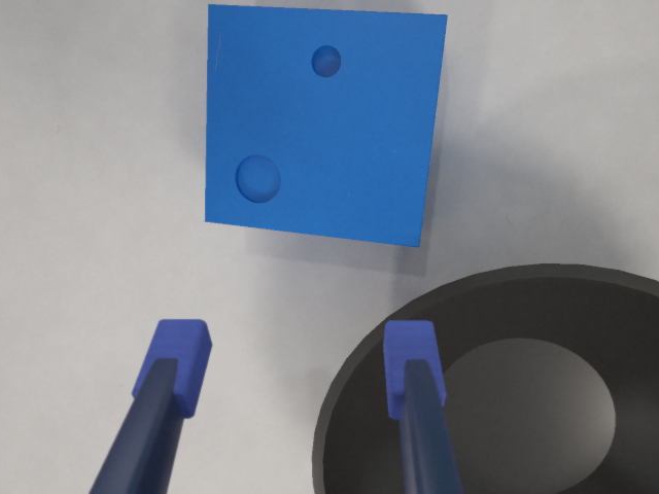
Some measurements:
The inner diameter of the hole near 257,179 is 19 mm.
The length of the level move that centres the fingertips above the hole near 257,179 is 48 mm.
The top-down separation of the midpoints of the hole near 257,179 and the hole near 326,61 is 50 mm.
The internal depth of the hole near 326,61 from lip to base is 5 mm.
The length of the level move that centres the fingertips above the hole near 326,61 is 74 mm.
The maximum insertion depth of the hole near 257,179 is 3 mm.
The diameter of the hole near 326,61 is 11 mm.
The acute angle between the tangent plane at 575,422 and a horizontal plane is 0°.
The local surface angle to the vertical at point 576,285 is 33°.
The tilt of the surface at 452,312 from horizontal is 48°.
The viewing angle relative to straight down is 17°.
